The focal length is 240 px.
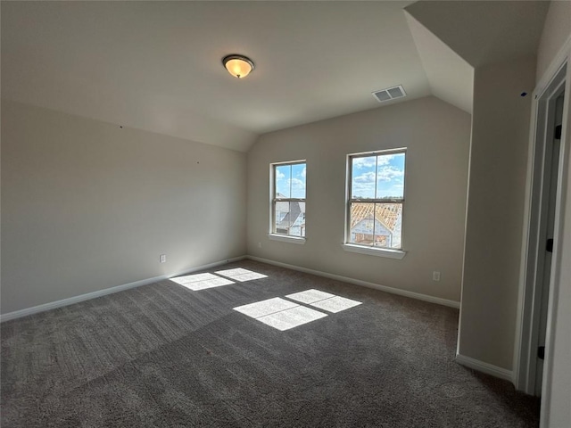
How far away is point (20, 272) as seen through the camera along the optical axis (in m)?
2.66

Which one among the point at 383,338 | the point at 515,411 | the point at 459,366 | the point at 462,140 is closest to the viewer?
the point at 515,411

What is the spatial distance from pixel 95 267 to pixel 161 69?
8.78ft

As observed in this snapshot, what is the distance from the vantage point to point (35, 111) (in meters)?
2.69

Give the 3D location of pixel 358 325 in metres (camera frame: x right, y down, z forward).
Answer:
(0.78, 1.20, 2.52)

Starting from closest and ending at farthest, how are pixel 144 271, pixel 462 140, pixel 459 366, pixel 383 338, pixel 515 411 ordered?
pixel 515 411
pixel 459 366
pixel 383 338
pixel 462 140
pixel 144 271

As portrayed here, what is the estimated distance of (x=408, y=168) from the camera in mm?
3199

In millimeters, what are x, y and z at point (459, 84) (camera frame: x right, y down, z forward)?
(1665, -1246, 2258)

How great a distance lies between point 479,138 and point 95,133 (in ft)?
14.0

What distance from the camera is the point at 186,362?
6.35 feet

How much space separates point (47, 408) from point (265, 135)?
445 cm

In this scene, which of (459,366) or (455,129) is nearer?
(459,366)

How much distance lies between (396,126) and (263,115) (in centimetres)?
199

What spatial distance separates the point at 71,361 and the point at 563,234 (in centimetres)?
336

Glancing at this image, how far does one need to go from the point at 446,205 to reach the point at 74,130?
478cm

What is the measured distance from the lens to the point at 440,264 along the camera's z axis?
9.90 feet

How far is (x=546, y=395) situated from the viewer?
46.1 inches

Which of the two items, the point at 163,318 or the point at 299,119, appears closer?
the point at 163,318

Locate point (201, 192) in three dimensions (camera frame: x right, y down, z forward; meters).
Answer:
(-1.57, -0.41, 4.38)

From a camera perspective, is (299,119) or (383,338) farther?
(299,119)

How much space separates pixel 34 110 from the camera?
2686 mm

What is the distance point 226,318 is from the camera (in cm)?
264

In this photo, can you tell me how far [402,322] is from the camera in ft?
8.49
